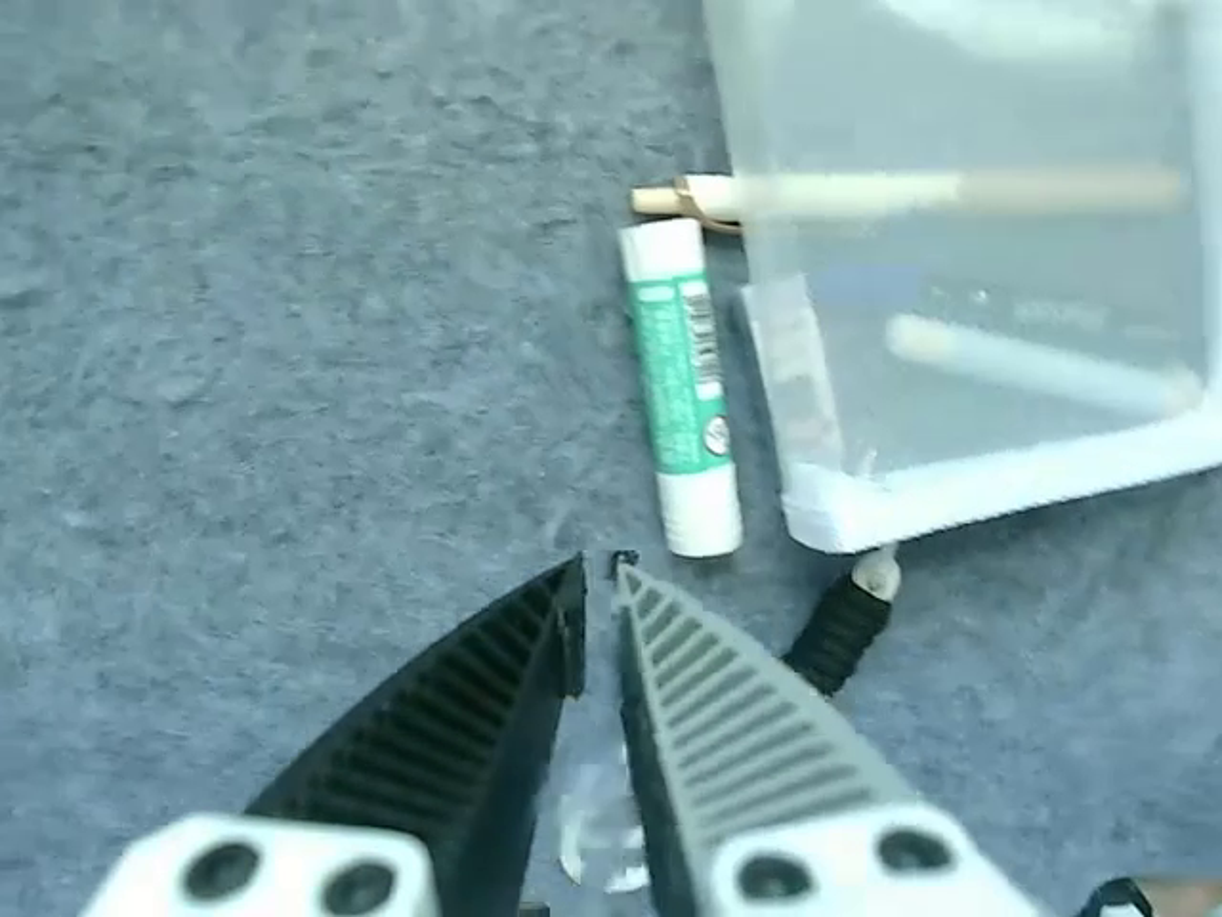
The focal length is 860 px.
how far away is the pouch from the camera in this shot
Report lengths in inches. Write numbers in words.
nine inches
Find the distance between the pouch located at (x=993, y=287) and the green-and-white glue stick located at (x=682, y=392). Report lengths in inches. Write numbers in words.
three inches
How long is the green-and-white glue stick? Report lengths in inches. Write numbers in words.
three inches
